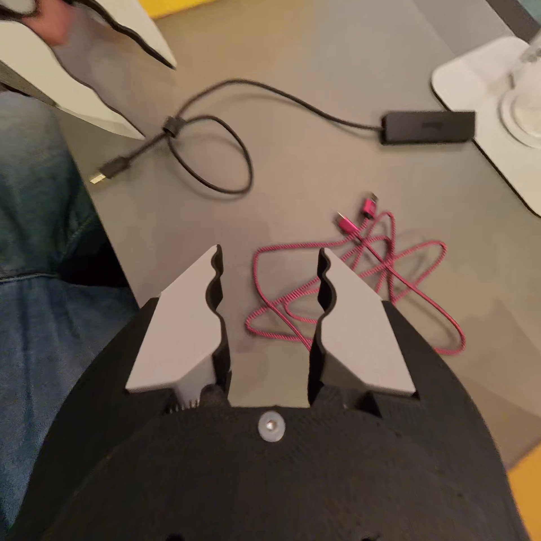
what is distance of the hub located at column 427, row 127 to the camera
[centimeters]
25.0 centimeters

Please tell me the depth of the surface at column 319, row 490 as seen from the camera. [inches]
1.6 inches

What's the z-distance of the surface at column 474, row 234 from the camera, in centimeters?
24.4 centimeters

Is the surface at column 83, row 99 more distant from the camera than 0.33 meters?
No

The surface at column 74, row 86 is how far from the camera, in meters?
0.162 meters

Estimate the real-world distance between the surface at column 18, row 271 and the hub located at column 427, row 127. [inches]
18.2 inches

